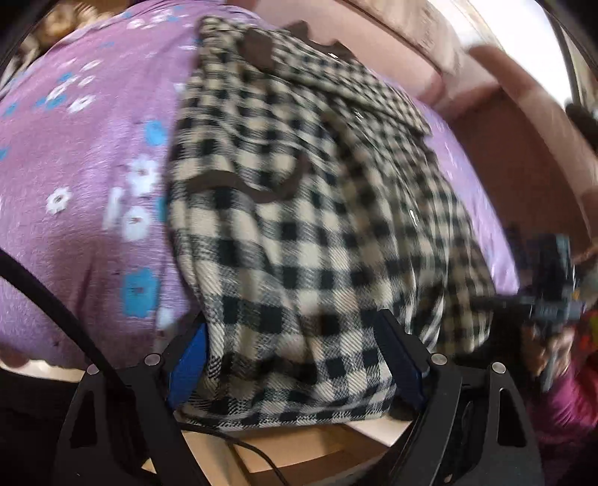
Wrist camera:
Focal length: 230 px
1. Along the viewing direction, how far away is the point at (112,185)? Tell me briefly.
Estimated at 10.2 centimeters.
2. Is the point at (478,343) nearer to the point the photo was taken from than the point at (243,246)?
no
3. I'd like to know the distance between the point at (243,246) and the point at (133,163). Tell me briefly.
Straight line: 9.1 centimeters.
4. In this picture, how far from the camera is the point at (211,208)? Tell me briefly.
The point at (211,208) sits about 12.1 centimeters away.
